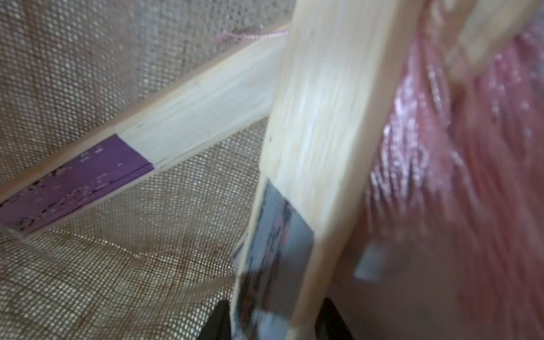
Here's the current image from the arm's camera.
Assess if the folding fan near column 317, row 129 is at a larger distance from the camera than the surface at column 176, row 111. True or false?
false
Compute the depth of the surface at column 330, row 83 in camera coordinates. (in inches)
approximately 2.4 inches
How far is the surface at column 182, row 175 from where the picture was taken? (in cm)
approximately 11.1 centimeters
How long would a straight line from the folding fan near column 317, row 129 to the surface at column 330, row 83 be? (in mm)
approximately 10 millimeters
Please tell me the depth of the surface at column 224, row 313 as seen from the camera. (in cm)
approximately 8.9 centimeters
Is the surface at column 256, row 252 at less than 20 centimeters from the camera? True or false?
true
